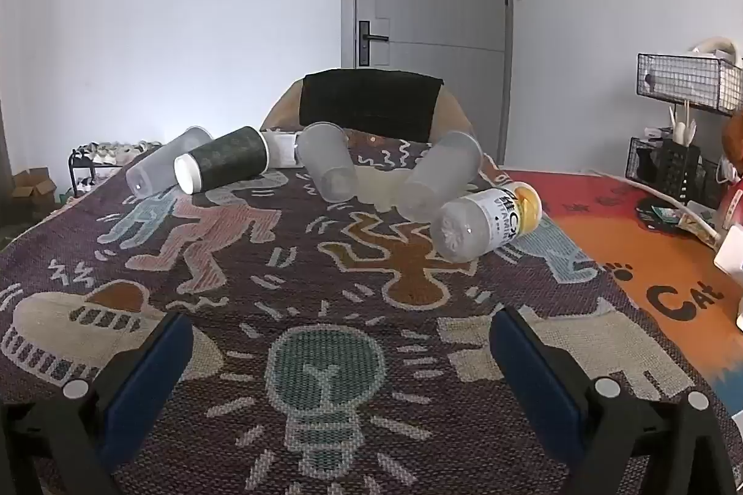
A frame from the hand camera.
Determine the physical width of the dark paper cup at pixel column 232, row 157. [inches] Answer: 2.8
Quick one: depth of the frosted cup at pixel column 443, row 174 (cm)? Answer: 46.4
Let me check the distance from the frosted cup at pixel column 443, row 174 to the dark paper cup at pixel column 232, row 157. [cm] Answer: 31.0
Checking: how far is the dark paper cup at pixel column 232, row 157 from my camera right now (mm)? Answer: 556
